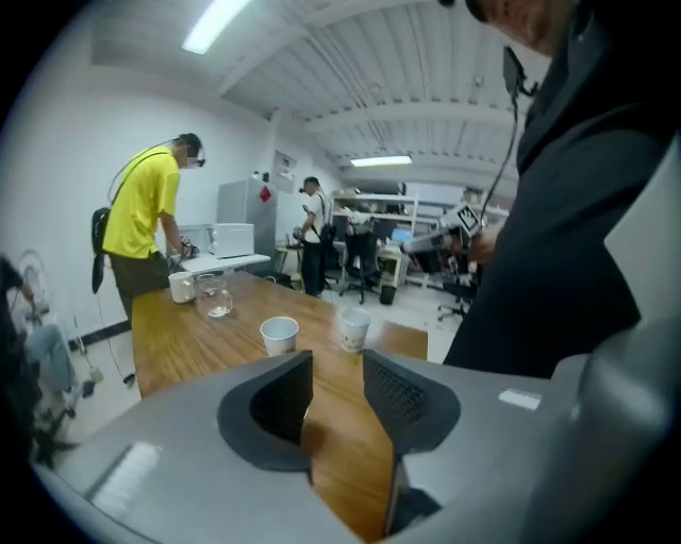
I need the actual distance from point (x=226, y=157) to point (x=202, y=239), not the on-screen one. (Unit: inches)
roughly 45.9 in
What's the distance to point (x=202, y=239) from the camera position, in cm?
It's roughly 111.9 cm from the lens.
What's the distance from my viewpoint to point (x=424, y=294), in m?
About 2.698 m.
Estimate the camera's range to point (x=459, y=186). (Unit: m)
Close to 2.783 m.
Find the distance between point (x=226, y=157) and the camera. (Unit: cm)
145.8 cm.
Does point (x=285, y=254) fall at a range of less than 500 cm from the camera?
Yes
